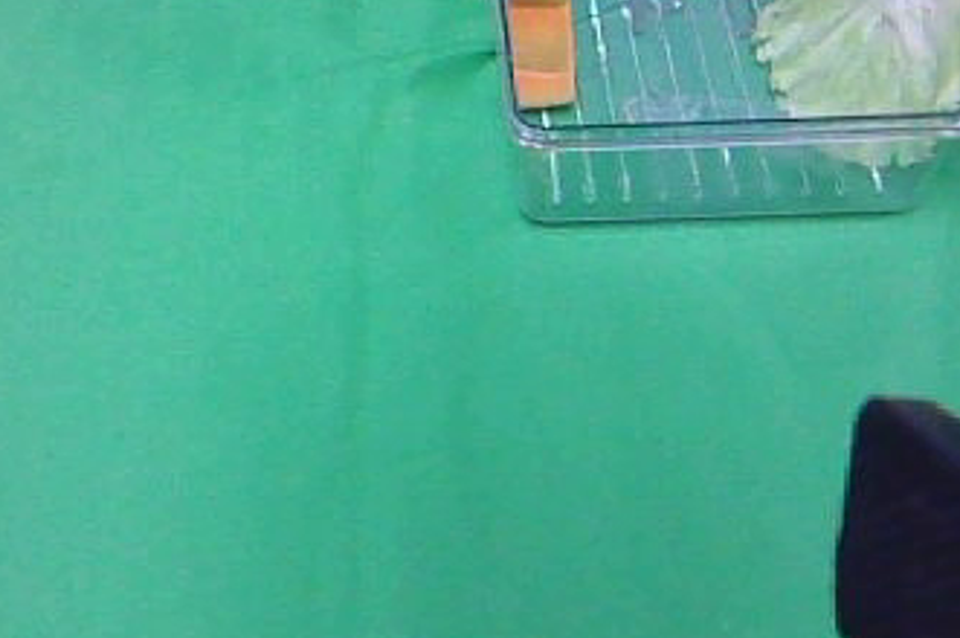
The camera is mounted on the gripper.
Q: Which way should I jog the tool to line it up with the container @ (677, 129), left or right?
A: Hmm, right.
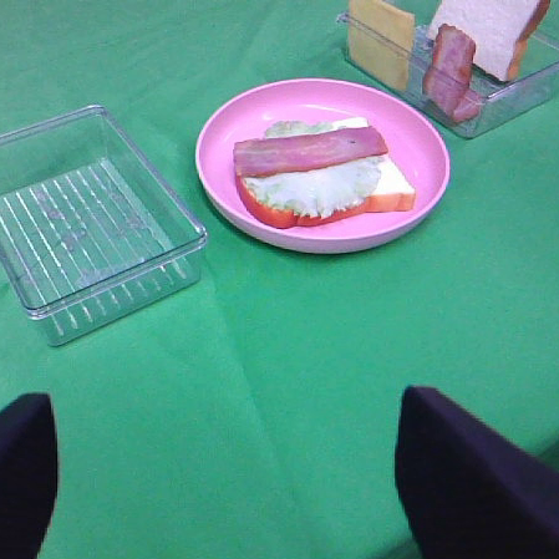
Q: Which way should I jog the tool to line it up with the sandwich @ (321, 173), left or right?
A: Hmm, right.
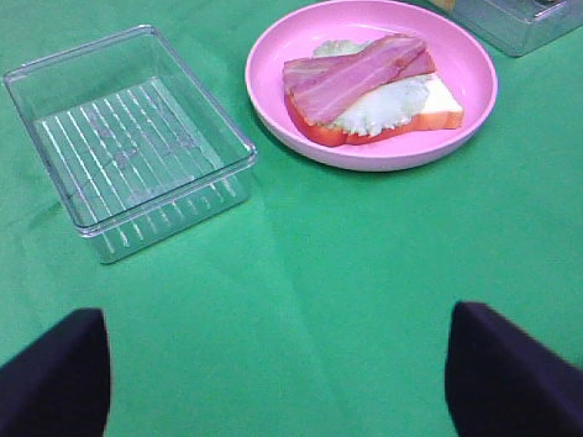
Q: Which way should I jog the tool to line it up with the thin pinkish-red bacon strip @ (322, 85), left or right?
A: Hmm, right.
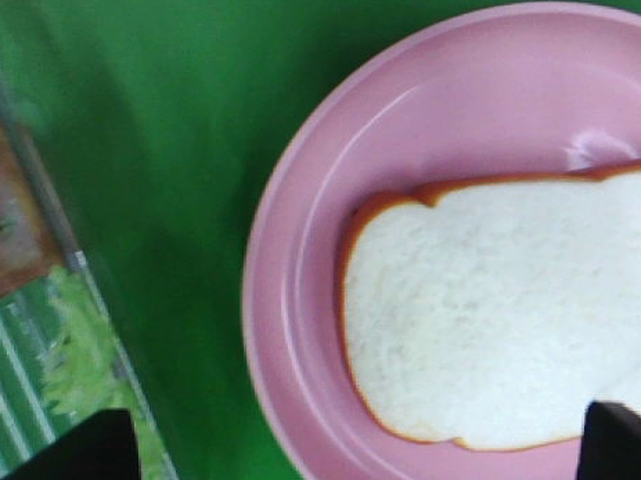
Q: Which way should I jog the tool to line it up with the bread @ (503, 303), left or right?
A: Hmm, right.
